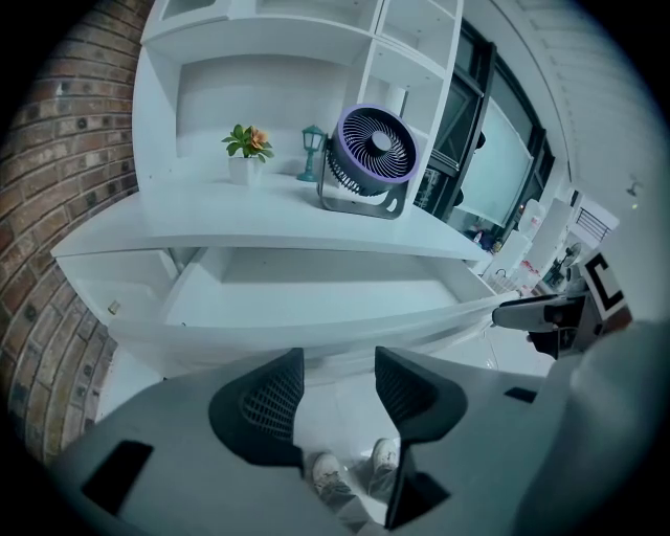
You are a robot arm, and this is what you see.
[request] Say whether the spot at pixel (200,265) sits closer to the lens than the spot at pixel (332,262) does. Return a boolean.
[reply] True
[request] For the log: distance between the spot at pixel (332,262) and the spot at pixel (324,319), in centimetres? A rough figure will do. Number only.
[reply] 16
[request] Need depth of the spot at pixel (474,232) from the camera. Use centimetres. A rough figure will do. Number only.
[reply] 183
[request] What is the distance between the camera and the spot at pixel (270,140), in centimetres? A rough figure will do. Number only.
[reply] 52
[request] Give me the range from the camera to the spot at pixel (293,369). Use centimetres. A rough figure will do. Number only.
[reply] 8
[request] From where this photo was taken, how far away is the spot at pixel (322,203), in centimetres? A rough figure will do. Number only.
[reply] 26
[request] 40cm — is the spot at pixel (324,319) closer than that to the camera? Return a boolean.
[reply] True
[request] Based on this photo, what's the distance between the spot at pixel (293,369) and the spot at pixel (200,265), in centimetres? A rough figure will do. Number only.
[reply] 21
